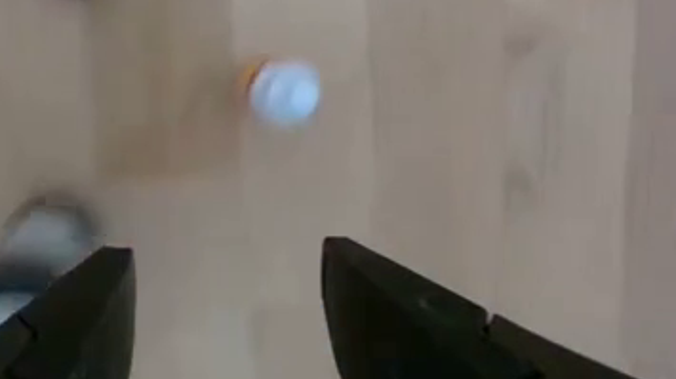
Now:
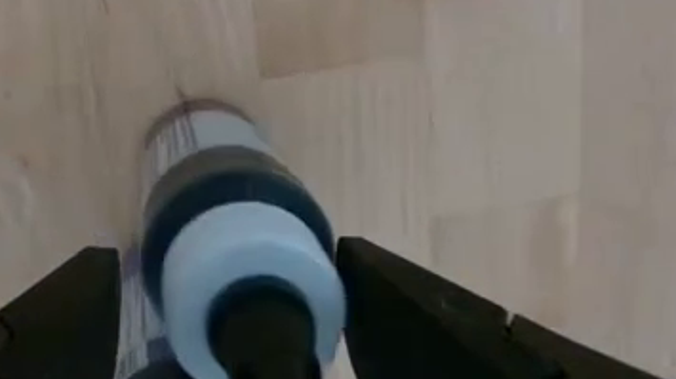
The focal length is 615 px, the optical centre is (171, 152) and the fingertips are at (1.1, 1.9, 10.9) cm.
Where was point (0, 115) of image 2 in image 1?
out of view
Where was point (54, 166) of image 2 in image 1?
out of view
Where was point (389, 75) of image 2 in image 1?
[210, 183]
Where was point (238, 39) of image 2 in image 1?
[82, 148]
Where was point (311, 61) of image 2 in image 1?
[143, 170]
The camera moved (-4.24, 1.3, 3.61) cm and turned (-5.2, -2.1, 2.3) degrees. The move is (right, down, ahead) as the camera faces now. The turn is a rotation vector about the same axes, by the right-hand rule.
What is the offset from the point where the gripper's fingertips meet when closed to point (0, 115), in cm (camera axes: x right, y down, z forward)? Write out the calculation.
Match in image 1: out of view, so can't triangulate
Depth by eye ≈ 17.8 cm
Right of the camera = (x − centre x) × depth / focal length = (0 − 171) × 17.8 / 615 = -4.9 cm
Down from the camera = (y − centre y) × depth / focal length = (115 − 152) × 17.8 / 615 = -1.1 cm
From the fingertips = (right, down, depth) − fingertips = (-4.9, -1.1, 17.8) − (1.1, 1.9, 10.9) = (-6.0, -3.0, 6.9) cm
Is that point where the fingertips would close? no
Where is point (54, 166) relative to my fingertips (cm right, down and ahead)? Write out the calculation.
Match in image 1: out of view, so can't triangulate
Depth by eye ≈ 18.3 cm
Right of the camera = (x − centre x) × depth / focal length = (54 − 171) × 18.3 / 615 = -3.5 cm
Down from the camera = (y − centre y) × depth / focal length = (166 − 152) × 18.3 / 615 = 0.4 cm
From the fingertips = (right, down, depth) − fingertips = (-3.5, 0.4, 18.3) − (1.1, 1.9, 10.9) = (-4.6, -1.5, 7.4) cm
Is that point where the fingertips would close? no
